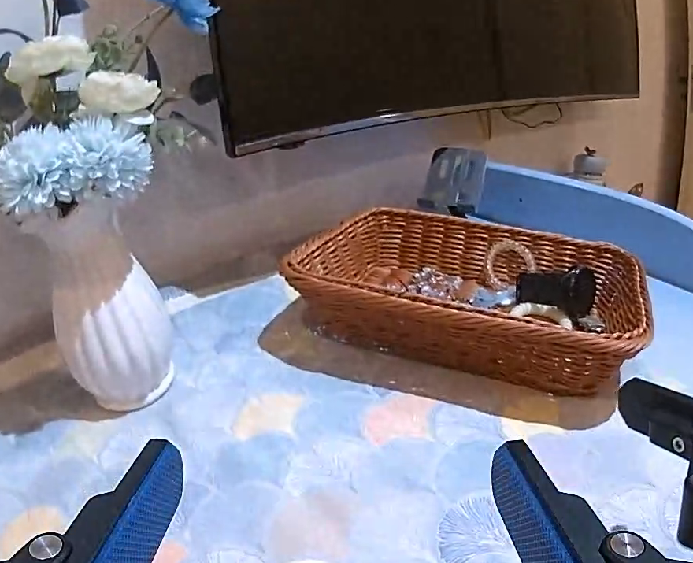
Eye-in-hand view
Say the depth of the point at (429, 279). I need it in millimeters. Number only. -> 454
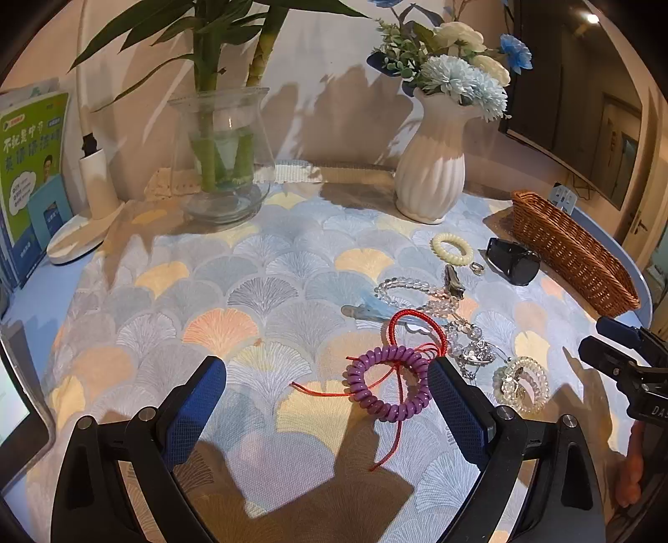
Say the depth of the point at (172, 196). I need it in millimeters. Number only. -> 309
